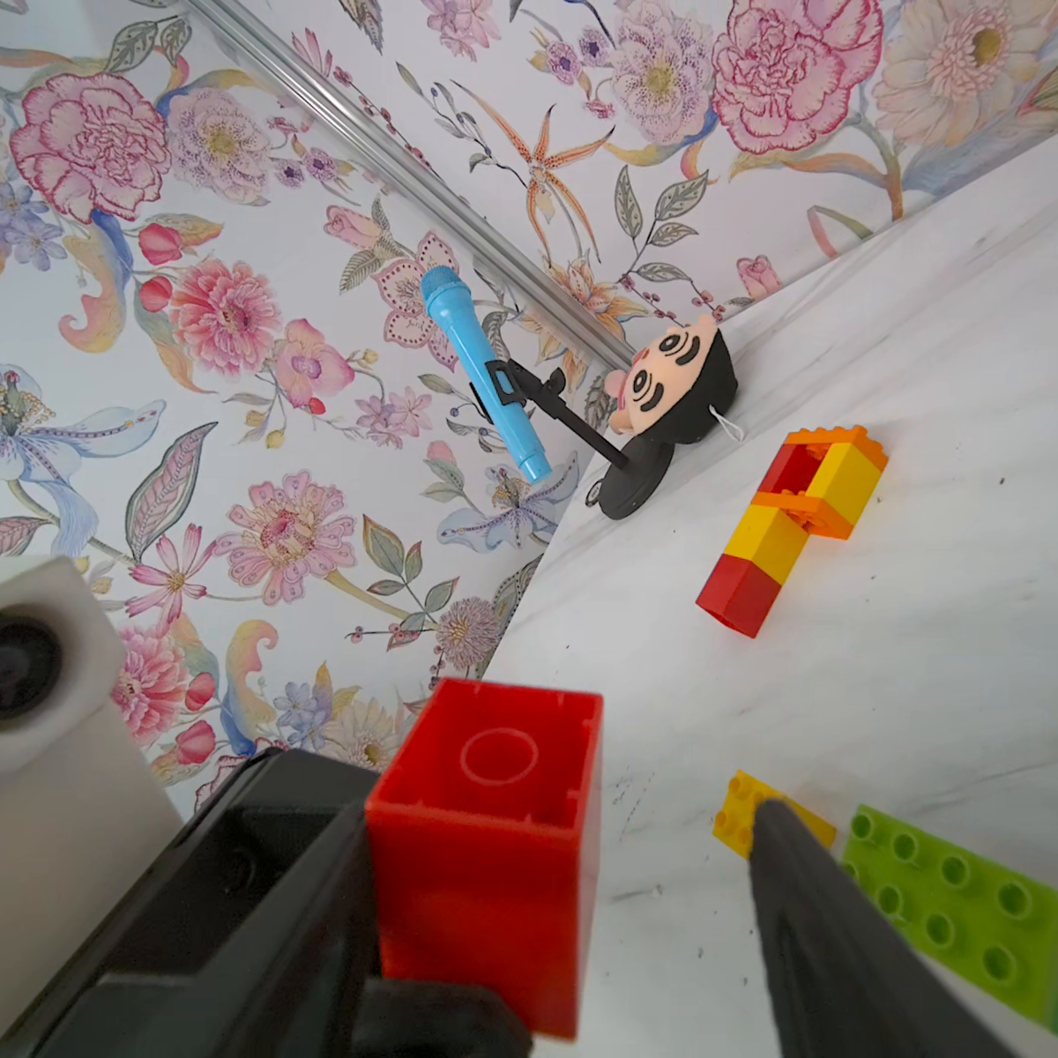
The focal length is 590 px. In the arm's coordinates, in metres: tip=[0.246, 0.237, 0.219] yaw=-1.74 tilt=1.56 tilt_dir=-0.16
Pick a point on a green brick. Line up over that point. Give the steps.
Green brick: pixel (987, 920)
Where the gripper would land: (568, 844)
Offset right in the image ≈ 0.009 m
Offset up in the image ≈ 0.039 m, after correcting for the viewing angle (in raw pixels, the point is below the landing spot)
Image right, in the arm's axes = (cos(yaw), sin(yaw)) = (cos(-1.74), sin(-1.74)) = (-0.168, -0.986)
Image up, in the arm's axes = (-sin(yaw), cos(yaw)) = (0.986, -0.168)
Move = offset right · image right + offset up · image up = 0.009 · (-0.168, -0.986) + 0.039 · (0.986, -0.168) = (0.037, -0.015) m
Goal = tip + move = (0.246, 0.237) + (0.037, -0.015) = (0.283, 0.222) m
Length of the move = √(0.037² + (-0.015)²) = 0.040 m
Lined up before the move (within 0.02 m)? 0.040 ≥ 0.02, so no
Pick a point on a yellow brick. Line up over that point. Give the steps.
Yellow brick: pixel (770, 538)
Where the gripper would land: (568, 844)
Offset right in the image ≈ 0.001 m
Offset up in the image ≈ 0.276 m
Image right, in the arm's axes = (cos(yaw), sin(yaw)) = (cos(-1.74), sin(-1.74)) = (-0.168, -0.986)
Image up, in the arm's axes = (-sin(yaw), cos(yaw)) = (0.986, -0.168)
Move = offset right · image right + offset up · image up = 0.001 · (-0.168, -0.986) + 0.276 · (0.986, -0.168) = (0.272, -0.047) m
Goal = tip + move = (0.246, 0.237) + (0.272, -0.047) = (0.518, 0.190) m
Length of the move = √(0.272² + (-0.047)²) = 0.276 m
Lined up before the move (within 0.02 m)? 0.276 ≥ 0.02, so no
